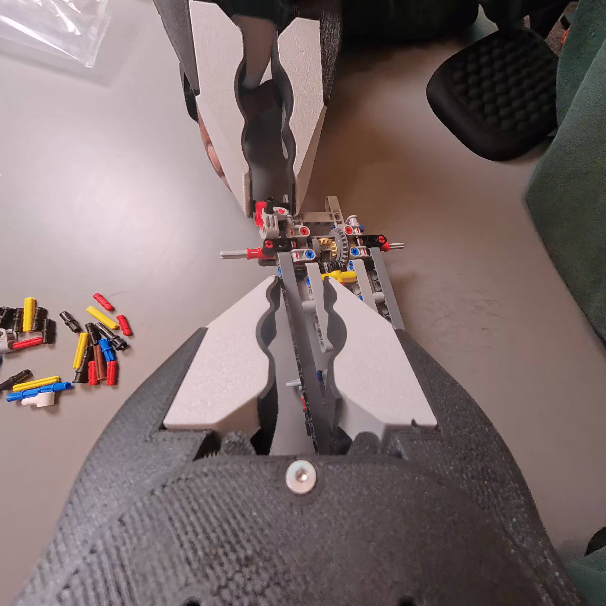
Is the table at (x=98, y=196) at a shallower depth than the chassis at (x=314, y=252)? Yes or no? no
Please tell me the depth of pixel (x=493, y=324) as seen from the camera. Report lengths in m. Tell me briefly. Maybe 0.218 metres.
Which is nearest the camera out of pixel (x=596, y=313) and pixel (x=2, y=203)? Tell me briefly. Looks like pixel (x=2, y=203).
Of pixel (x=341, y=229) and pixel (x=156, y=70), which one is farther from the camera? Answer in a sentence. Pixel (x=156, y=70), it's more distant.
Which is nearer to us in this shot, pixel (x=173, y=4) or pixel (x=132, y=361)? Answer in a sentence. Pixel (x=173, y=4) is the nearer one.
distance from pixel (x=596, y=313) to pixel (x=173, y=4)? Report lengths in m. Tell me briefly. Approximately 0.370 metres.
